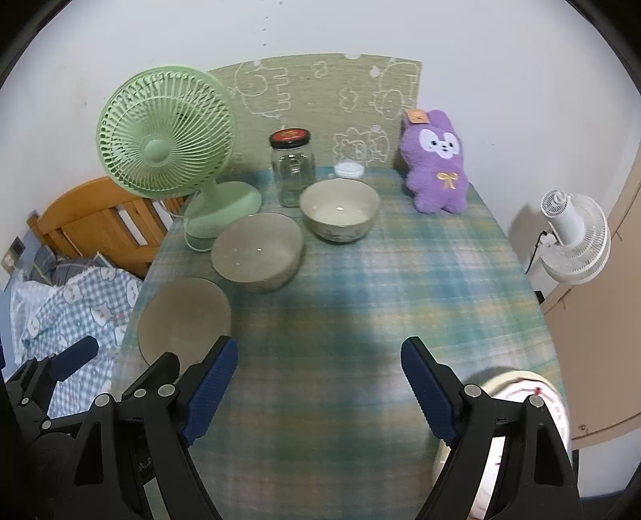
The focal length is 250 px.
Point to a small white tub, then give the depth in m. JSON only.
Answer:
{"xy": [349, 169], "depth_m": 0.415}

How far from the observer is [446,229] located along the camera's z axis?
412 millimetres

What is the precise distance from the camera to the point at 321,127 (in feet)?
1.499

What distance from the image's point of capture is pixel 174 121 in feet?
0.717

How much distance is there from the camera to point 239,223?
1.129ft

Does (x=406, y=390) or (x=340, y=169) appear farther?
(x=340, y=169)

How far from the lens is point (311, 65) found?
1.128 feet

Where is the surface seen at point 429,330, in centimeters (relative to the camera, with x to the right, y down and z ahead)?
(14.7, 7.5, 29.9)

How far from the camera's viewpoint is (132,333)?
31.1 cm

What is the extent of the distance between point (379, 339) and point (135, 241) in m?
0.840

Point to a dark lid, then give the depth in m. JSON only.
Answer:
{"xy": [290, 139], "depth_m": 0.361}

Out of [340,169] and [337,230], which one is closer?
[337,230]

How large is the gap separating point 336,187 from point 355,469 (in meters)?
0.408

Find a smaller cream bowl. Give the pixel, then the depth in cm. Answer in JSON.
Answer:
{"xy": [341, 212], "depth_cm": 40.4}

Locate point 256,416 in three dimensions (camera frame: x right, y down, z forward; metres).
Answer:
(-0.072, 0.164, 0.246)

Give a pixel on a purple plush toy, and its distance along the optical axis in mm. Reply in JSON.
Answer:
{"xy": [437, 160], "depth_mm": 386}

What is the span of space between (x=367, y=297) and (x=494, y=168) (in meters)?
0.533

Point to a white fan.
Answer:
(573, 236)

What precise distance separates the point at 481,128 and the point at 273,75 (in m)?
0.474

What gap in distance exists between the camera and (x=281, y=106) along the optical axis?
0.414m

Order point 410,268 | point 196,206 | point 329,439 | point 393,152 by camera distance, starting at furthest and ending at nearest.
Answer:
point 393,152, point 196,206, point 410,268, point 329,439

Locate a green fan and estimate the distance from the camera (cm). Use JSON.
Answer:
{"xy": [168, 136], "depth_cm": 23.0}

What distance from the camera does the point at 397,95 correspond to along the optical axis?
1.264 feet
